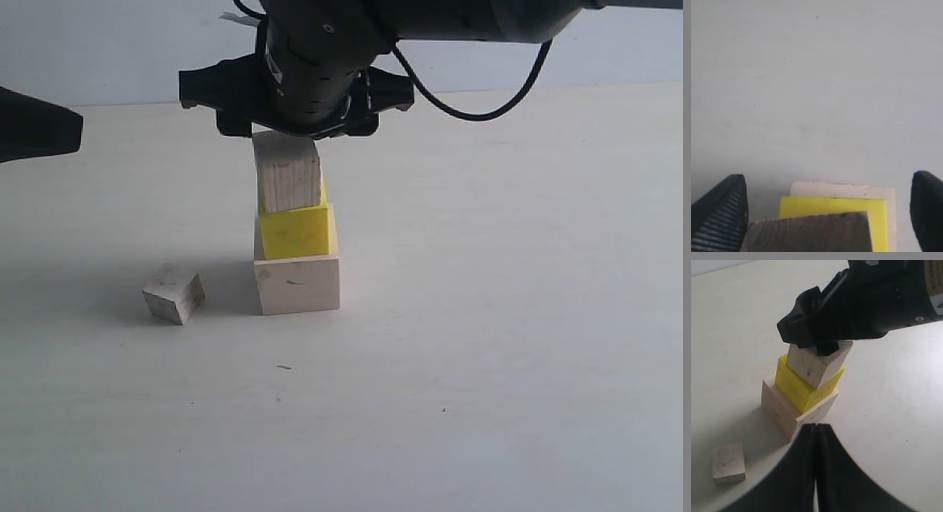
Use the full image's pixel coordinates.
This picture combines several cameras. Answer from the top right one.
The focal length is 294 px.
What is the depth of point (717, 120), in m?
0.352
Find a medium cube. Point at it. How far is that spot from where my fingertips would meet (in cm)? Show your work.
Where the fingertips would meet: at (829, 194), depth: about 12.0 cm
Medium cube: at (808, 240), depth: about 11.3 cm
Ahead = object depth - fingertip depth = 11.3 - 12.0 = -0.7 cm
Right of the fingertips: about -0.8 cm
Down from the fingertips: about 1.5 cm
Total distance = sqrt(ahead^2 + right^2 + down^2) = sqrt((-0.7)^2 + (-0.8)^2 + 1.5^2) = 1.8 cm
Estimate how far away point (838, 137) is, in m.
0.322
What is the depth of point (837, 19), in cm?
37.5
